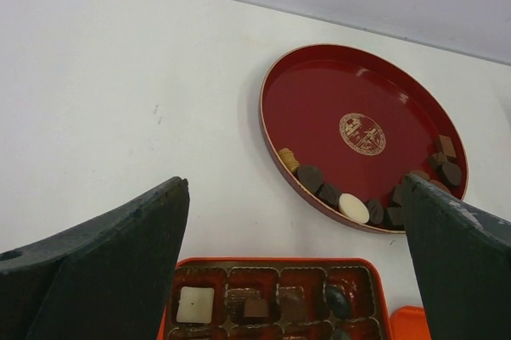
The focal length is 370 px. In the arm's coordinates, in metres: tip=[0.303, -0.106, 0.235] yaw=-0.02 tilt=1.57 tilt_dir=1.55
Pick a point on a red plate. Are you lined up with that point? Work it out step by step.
Red plate: at (349, 113)
Spot straight below the gripper: (214, 305)
Offset right in the image ≈ 0.156 m
Offset up in the image ≈ 0.271 m
Image right, in the arm's axes = (cos(yaw), sin(yaw)) = (cos(-0.02), sin(-0.02)) = (1.000, -0.020)
Image up, in the arm's axes = (-sin(yaw), cos(yaw)) = (0.020, 1.000)
Move = offset right × image right + offset up × image up = 0.156 × (1.000, -0.020) + 0.271 × (0.020, 1.000) = (0.161, 0.268) m
Goal = tip + move = (0.303, -0.106) + (0.161, 0.268) = (0.464, 0.162) m
Length of the move = √(0.161² + 0.268²) = 0.313 m
Lined up (within 0.02 m)? 0.313 ≥ 0.02, so no
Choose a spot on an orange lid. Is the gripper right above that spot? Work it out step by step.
Orange lid: at (408, 323)
Spot straight below the gripper: (214, 305)
Offset right in the image ≈ 0.200 m
Offset up in the image ≈ 0.006 m (measured in the arm's xy plane; from this camera angle, the point appears below the landing spot)
Image right, in the arm's axes = (cos(yaw), sin(yaw)) = (cos(-0.02), sin(-0.02)) = (1.000, -0.020)
Image up, in the arm's axes = (-sin(yaw), cos(yaw)) = (0.020, 1.000)
Move = offset right × image right + offset up × image up = 0.200 × (1.000, -0.020) + 0.006 × (0.020, 1.000) = (0.200, 0.002) m
Goal = tip + move = (0.303, -0.106) + (0.200, 0.002) = (0.503, -0.104) m
Length of the move = √(0.200² + 0.002²) = 0.200 m
Lined up (within 0.02 m)? 0.200 ≥ 0.02, so no
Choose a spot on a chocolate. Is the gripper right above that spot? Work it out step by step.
Chocolate: at (309, 174)
Spot straight below the gripper: (214, 305)
Offset right in the image ≈ 0.087 m
Offset up in the image ≈ 0.147 m
Image right, in the arm's axes = (cos(yaw), sin(yaw)) = (cos(-0.02), sin(-0.02)) = (1.000, -0.020)
Image up, in the arm's axes = (-sin(yaw), cos(yaw)) = (0.020, 1.000)
Move = offset right × image right + offset up × image up = 0.087 × (1.000, -0.020) + 0.147 × (0.020, 1.000) = (0.090, 0.145) m
Goal = tip + move = (0.303, -0.106) + (0.090, 0.145) = (0.393, 0.039) m
Length of the move = √(0.090² + 0.145²) = 0.171 m
Lined up (within 0.02 m)? 0.171 ≥ 0.02, so no
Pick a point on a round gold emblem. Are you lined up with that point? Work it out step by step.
Round gold emblem: at (361, 131)
Spot straight below the gripper: (214, 305)
Offset right in the image ≈ 0.171 m
Offset up in the image ≈ 0.242 m
Image right, in the arm's axes = (cos(yaw), sin(yaw)) = (cos(-0.02), sin(-0.02)) = (1.000, -0.020)
Image up, in the arm's axes = (-sin(yaw), cos(yaw)) = (0.020, 1.000)
Move = offset right × image right + offset up × image up = 0.171 × (1.000, -0.020) + 0.242 × (0.020, 1.000) = (0.176, 0.239) m
Goal = tip + move = (0.303, -0.106) + (0.176, 0.239) = (0.479, 0.133) m
Length of the move = √(0.176² + 0.239²) = 0.297 m
Lined up (within 0.02 m)? 0.297 ≥ 0.02, so no
